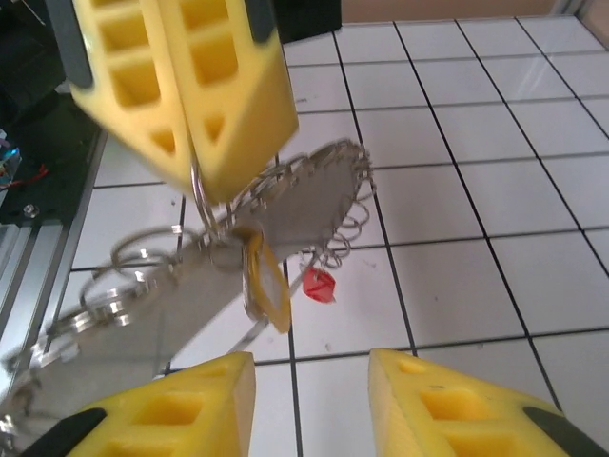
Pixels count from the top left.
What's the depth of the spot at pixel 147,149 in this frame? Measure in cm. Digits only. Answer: 8.6
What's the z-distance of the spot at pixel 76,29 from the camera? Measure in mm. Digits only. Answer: 87
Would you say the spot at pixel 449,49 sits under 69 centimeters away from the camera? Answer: yes
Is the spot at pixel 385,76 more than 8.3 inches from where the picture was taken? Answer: yes
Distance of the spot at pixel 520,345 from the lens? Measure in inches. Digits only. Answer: 12.2
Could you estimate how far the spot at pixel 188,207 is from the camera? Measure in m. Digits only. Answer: 0.386
